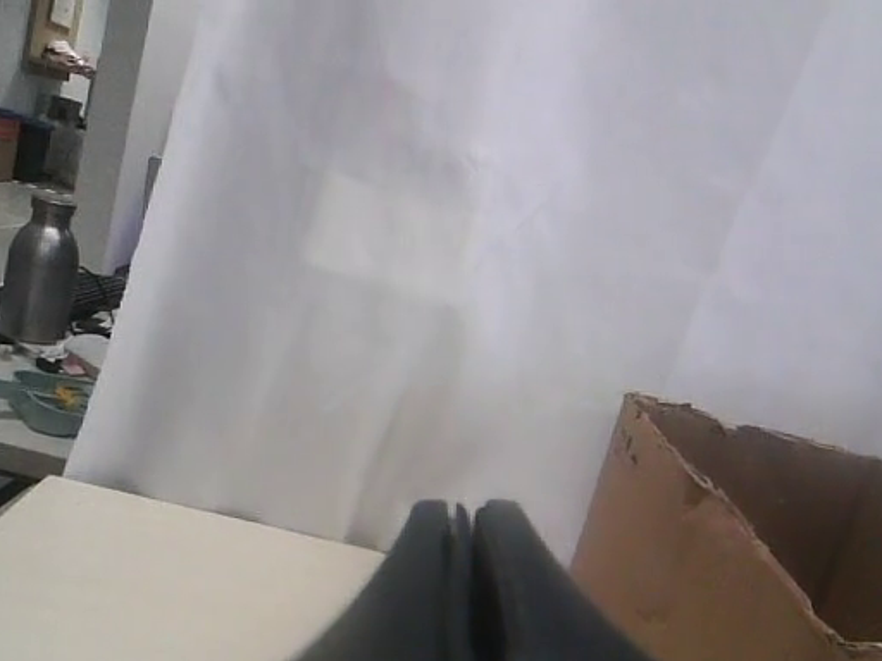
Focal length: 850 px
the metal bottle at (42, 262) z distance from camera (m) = 0.912
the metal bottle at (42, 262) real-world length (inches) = 6.5
